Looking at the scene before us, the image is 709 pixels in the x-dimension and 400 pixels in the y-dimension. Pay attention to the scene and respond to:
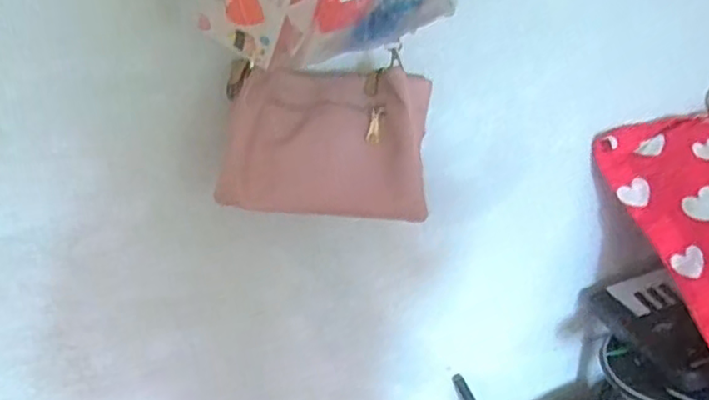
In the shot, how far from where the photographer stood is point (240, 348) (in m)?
0.942

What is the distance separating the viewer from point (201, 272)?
0.851 m

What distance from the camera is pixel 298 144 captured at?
71.8 cm

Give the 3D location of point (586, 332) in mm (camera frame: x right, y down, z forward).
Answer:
(411, 235, 1169)

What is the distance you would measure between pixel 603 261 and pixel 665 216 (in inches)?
6.48

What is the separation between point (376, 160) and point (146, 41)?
0.274m

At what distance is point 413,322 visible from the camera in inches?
40.90

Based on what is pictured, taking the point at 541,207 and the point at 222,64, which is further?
the point at 541,207

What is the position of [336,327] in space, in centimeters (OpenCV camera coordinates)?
(-2.7, 19.1, 99.1)

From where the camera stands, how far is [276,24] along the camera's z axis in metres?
0.562

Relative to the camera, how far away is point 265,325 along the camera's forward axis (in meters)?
0.942

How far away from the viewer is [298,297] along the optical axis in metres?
0.937

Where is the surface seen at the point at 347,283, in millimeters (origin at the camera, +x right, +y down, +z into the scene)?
(-10, 121, 954)

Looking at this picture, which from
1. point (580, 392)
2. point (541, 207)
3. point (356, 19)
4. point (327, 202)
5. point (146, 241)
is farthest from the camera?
point (580, 392)

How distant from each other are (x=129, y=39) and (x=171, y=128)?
0.350 ft

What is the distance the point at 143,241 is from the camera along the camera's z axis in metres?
0.802

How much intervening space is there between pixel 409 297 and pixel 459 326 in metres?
0.116

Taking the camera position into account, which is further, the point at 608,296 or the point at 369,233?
the point at 608,296

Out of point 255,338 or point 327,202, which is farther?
point 255,338

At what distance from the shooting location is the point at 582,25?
1986 mm

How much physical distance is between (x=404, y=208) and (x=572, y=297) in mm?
541

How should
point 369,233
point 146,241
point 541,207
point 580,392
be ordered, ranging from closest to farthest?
point 146,241 < point 369,233 < point 541,207 < point 580,392

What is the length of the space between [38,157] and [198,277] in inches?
9.63
